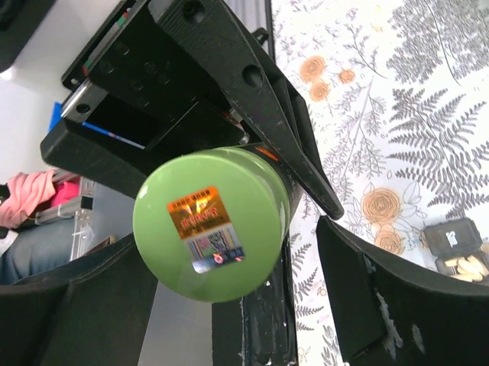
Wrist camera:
the shiny foil-like sticker at (204, 226) longest dimension: 2.5 cm.
the shiny foil-like sticker at (204, 226) depth estimate: 9.5 cm.
